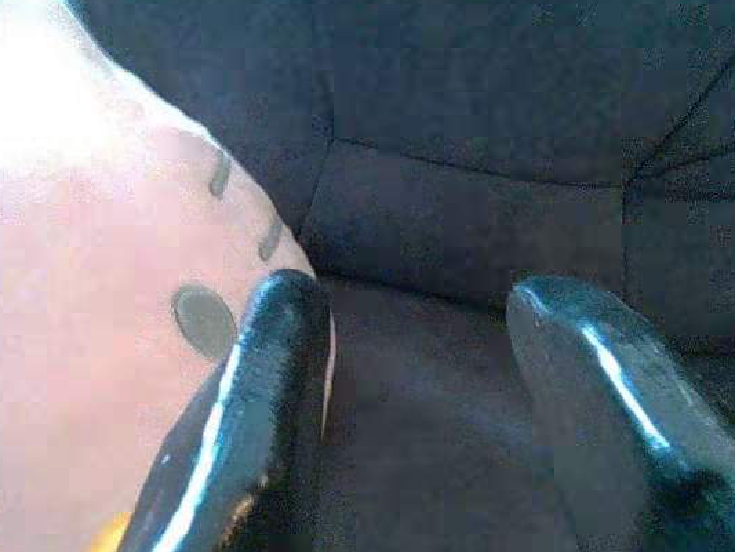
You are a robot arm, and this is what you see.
**What's the straight distance from the spot at pixel column 465, row 10 over to the spot at pixel column 366, row 169 in m? Digits only.**
0.130

**What's the straight distance from the spot at pixel column 319, row 240 over to the spot at pixel column 614, row 155 in m? Digits only.**
0.235

**What's the straight distance from the spot at pixel column 230, row 75 over to the spot at pixel column 65, row 434 in m? Digits only.**
0.299

**please estimate depth for the spot at pixel column 465, row 10
Give it in m. Digits only.**
0.358

